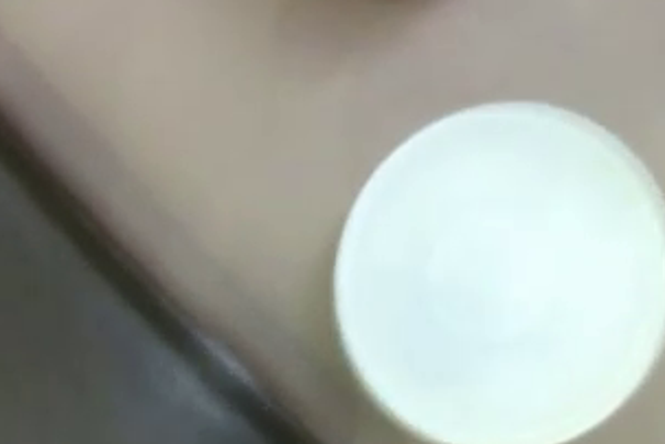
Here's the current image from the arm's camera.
check: width of the white round bowl at 510,264 < 2 inches? True or false? False.
